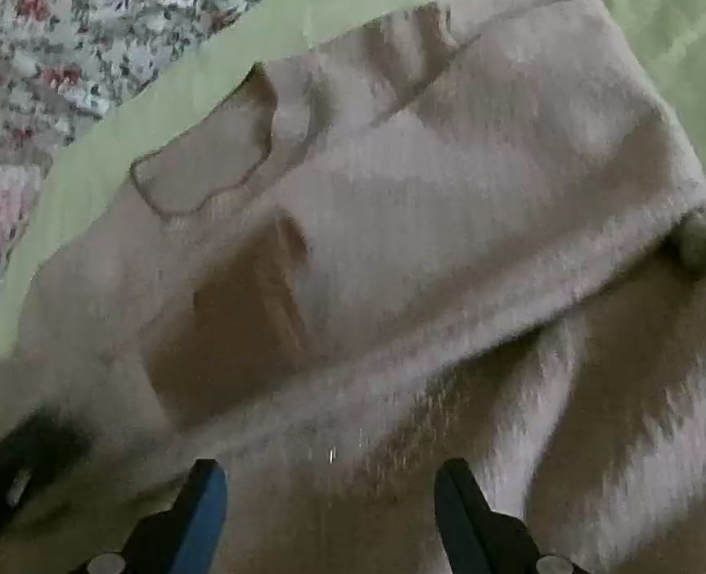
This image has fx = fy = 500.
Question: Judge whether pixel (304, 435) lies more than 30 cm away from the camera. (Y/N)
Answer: N

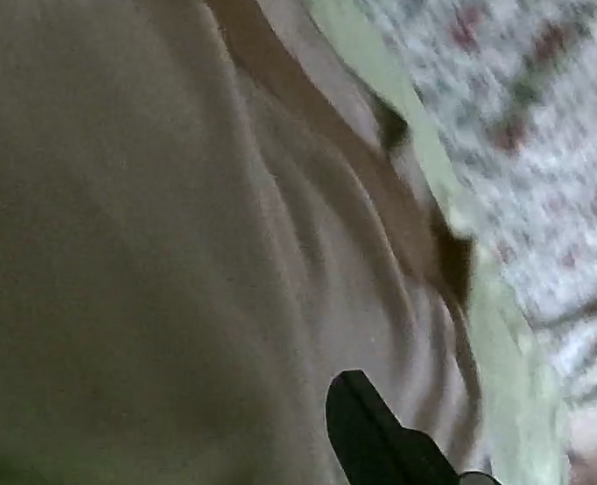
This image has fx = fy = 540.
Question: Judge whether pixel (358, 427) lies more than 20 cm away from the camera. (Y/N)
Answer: N

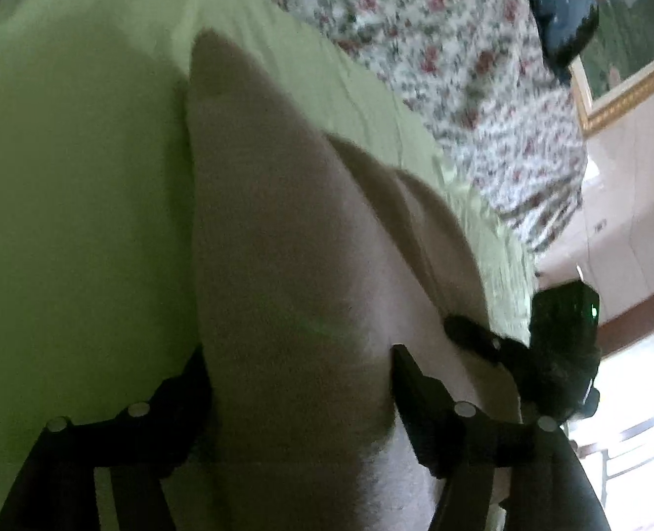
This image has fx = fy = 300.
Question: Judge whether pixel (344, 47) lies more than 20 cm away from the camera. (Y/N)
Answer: Y

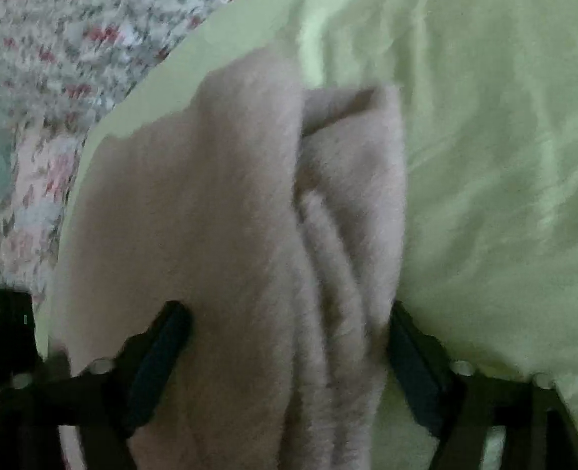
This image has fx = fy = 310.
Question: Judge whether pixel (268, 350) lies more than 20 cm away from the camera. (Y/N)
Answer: N

